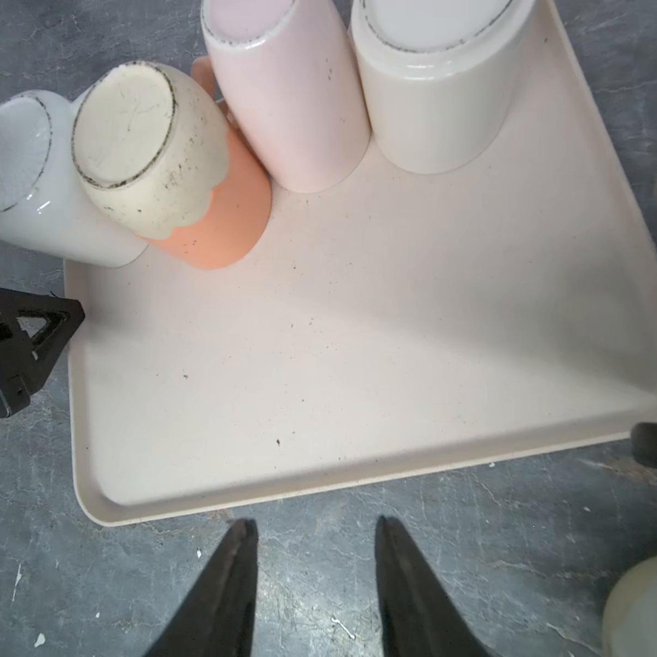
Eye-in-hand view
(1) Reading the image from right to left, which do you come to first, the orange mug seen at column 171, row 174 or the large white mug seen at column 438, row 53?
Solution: The large white mug
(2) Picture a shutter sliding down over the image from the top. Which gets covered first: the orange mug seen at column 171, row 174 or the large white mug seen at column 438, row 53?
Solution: The large white mug
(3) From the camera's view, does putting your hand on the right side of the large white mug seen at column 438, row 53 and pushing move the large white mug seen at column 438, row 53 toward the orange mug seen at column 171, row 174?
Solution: Yes
